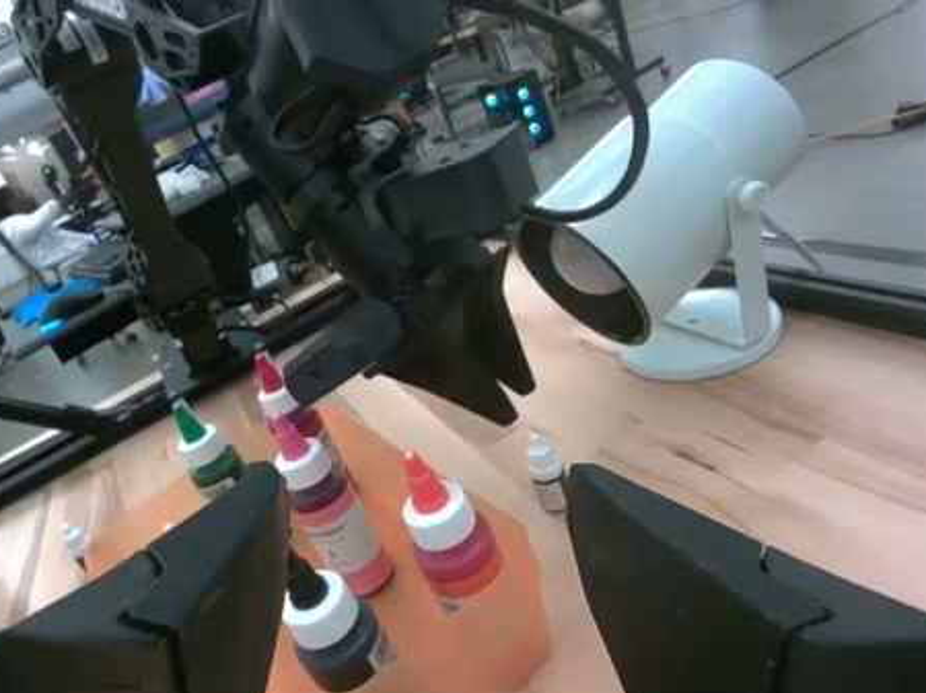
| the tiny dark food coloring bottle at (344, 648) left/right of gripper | left |
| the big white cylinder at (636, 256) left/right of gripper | right |
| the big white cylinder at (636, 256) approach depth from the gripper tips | 261 millimetres |
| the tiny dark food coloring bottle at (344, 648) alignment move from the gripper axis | left by 19 millimetres / down by 127 millimetres |
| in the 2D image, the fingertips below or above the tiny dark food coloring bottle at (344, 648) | above |
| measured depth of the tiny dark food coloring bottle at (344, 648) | 249 millimetres |
